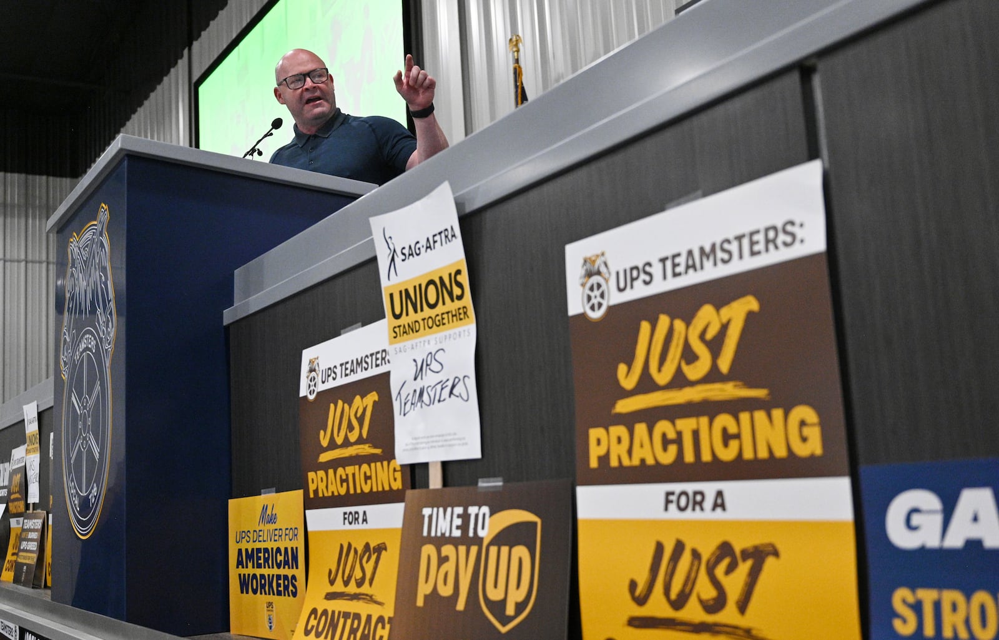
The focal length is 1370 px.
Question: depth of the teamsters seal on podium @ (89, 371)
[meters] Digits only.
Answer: 3.11

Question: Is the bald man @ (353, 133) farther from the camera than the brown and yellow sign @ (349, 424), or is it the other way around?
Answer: bald man

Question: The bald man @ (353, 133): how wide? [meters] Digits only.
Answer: 0.54

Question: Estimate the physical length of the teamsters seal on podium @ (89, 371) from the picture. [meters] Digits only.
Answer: 0.76

